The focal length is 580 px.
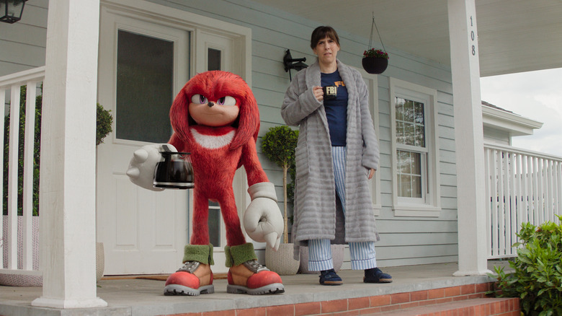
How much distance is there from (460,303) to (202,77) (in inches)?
81.7

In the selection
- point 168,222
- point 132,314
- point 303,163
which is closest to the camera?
point 132,314

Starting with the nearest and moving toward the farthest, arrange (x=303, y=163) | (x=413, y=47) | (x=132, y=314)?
(x=132, y=314) < (x=303, y=163) < (x=413, y=47)

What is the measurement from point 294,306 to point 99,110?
2082 millimetres

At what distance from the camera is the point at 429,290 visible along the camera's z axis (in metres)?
3.43

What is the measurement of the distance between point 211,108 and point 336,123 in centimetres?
98

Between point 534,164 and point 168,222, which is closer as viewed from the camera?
point 168,222

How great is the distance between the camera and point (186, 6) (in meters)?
4.66

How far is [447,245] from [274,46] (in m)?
3.63

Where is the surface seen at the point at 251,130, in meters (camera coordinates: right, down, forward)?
(-0.14, -0.13, 2.72)

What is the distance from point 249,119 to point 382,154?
13.1 ft

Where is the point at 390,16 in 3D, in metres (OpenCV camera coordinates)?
(1.09, -1.40, 5.77)

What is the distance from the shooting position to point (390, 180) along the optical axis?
654cm

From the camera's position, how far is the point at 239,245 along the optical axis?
2.69 metres

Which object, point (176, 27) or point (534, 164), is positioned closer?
point (176, 27)

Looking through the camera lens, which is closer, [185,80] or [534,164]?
[185,80]

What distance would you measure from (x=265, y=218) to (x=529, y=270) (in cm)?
219

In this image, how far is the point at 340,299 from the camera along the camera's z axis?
2760mm

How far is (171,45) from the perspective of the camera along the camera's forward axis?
4.70 meters

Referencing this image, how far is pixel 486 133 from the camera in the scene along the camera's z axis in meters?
10.2

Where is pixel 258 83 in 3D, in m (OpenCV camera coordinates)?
(-0.20, -0.66, 5.16)

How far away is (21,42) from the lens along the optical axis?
150 inches

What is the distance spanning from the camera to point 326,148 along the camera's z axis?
3316 millimetres
